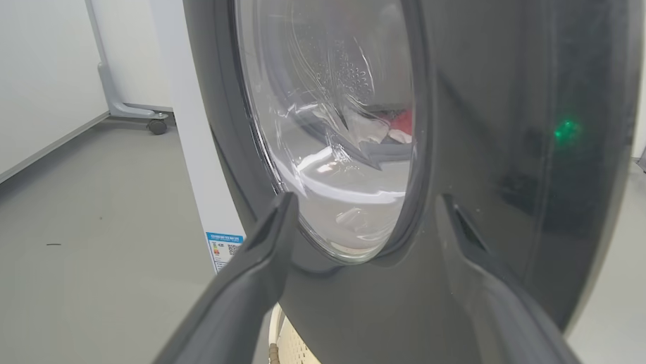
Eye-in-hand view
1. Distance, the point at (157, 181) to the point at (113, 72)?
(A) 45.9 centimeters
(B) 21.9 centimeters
(A)
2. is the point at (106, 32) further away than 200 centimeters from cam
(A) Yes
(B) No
(B)
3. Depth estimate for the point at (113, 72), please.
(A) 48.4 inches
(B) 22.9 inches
(A)
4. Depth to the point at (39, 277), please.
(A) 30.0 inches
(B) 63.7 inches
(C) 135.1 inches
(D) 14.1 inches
(A)
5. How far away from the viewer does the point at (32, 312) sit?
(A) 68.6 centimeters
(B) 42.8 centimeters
(A)
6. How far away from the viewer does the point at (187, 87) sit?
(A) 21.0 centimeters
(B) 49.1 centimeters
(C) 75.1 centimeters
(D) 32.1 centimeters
(B)
